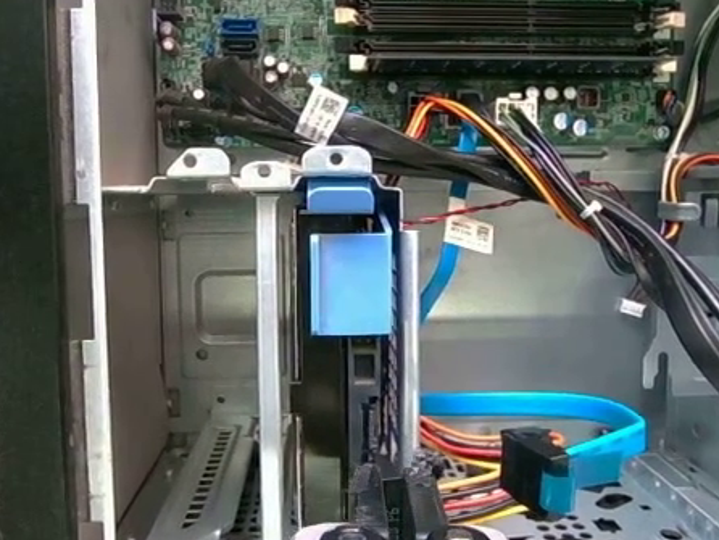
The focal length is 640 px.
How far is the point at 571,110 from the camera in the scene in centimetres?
30.1

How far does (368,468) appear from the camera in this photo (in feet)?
0.546

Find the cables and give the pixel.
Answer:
(548, 461)

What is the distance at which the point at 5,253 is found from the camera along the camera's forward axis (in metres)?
0.139

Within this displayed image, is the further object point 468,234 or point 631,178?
point 631,178

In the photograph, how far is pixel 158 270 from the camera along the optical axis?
0.304 metres

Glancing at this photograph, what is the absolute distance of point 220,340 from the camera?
1.038 feet

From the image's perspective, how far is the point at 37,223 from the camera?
0.457ft

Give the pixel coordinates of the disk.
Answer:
(349, 318)

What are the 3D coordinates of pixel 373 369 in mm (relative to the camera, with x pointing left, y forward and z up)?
(-4, 171, -26)

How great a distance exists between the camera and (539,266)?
1.083 feet

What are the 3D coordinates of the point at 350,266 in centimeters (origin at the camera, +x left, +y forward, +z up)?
(0.2, 16.2, 0.1)

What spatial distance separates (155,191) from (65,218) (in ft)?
0.087

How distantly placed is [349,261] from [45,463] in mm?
84

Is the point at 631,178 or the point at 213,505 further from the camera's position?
the point at 631,178

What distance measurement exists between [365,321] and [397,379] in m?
0.024

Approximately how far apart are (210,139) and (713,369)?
0.221 metres

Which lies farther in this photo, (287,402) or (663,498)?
(663,498)

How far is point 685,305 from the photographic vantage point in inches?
8.65
